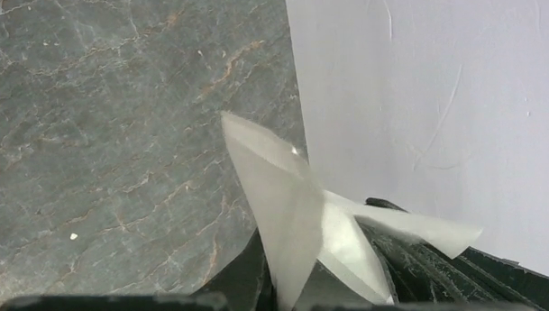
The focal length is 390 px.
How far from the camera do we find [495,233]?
2.140 feet

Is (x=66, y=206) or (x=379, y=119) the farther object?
(x=379, y=119)

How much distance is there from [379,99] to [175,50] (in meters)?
0.375

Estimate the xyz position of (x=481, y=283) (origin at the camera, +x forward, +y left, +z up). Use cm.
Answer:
(14.2, -7.8, -4.8)

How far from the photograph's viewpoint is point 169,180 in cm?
50.1

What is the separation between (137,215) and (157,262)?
0.068 meters

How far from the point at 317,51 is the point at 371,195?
0.299 metres

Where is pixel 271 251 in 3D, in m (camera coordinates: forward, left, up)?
(0.106, 0.001, -0.026)

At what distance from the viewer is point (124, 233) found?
450 millimetres

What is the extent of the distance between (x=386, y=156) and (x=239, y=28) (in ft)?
1.149

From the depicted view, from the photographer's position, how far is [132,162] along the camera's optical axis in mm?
460

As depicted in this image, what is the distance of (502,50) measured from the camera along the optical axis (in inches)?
22.96

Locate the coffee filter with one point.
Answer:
(290, 205)

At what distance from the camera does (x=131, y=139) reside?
46.0 cm

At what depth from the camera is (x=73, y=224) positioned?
0.403 meters

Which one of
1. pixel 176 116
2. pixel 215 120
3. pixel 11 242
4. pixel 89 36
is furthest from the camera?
pixel 215 120

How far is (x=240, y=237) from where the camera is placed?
23.88 inches

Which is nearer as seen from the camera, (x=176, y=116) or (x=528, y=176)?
(x=176, y=116)
